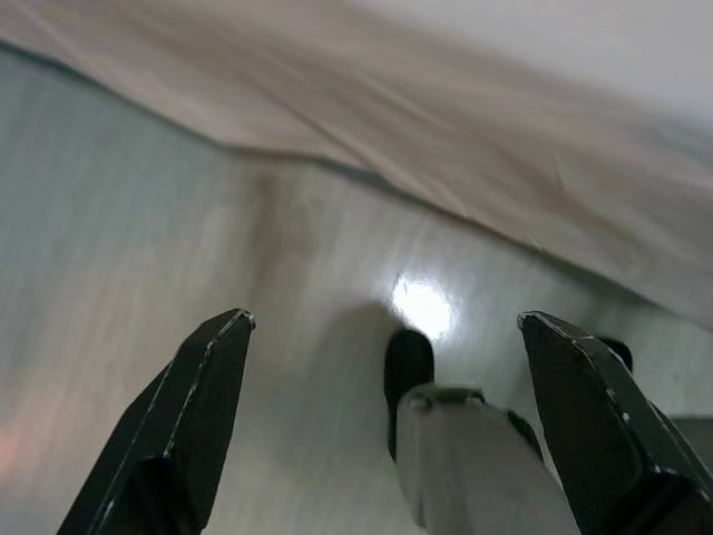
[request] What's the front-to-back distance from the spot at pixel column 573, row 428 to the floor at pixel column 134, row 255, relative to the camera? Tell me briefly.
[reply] The gap is 0.54 meters.
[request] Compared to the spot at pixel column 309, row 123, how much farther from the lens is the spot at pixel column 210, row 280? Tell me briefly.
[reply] 0.23 meters.
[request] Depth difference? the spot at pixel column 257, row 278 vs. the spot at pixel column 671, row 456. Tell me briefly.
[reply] 0.57 meters behind.
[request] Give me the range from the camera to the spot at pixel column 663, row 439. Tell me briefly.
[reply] The camera is 0.07 meters from the spot at pixel column 663, row 439.
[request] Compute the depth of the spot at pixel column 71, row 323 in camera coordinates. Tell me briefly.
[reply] Close to 0.64 meters.
